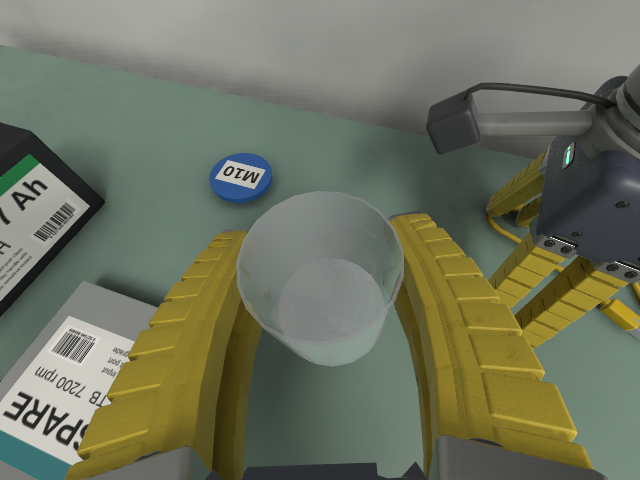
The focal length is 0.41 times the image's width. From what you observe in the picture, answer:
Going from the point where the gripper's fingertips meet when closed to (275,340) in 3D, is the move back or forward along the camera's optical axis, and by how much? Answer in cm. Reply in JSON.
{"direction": "forward", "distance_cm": 8.6}

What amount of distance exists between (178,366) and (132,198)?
301mm

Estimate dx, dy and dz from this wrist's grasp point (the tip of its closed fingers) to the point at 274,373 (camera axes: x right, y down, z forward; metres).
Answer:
(-0.038, 0.094, 0.073)

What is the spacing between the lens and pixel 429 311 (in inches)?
3.16

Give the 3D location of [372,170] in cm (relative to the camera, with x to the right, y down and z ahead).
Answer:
(6.3, -8.3, 33.1)

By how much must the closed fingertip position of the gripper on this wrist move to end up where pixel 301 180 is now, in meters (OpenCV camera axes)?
(-0.024, -0.081, 0.176)

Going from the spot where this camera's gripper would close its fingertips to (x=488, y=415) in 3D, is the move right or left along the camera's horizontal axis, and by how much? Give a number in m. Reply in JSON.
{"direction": "right", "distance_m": 0.031}

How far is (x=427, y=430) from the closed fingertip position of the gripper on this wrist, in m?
0.08

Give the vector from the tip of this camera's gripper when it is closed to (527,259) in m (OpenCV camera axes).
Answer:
(0.117, 0.000, 0.013)

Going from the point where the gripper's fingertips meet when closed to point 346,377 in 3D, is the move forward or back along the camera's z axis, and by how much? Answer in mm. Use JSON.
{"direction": "forward", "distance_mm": 72}

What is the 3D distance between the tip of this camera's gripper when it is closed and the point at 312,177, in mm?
198

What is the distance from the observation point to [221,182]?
11.99 inches

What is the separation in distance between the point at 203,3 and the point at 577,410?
0.56 m

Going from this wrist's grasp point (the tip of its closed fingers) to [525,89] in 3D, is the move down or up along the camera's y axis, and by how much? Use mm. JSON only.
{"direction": "up", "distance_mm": 84}

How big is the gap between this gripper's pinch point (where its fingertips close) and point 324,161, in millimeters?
220

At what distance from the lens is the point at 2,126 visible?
0.740 ft

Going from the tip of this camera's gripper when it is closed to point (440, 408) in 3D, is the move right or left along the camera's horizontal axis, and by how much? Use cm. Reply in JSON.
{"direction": "right", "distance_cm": 2.3}

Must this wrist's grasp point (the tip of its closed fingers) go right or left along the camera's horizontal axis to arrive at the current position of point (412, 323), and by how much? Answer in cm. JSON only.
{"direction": "right", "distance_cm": 3.6}

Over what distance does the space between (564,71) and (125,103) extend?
0.54 meters

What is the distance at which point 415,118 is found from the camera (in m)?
0.38
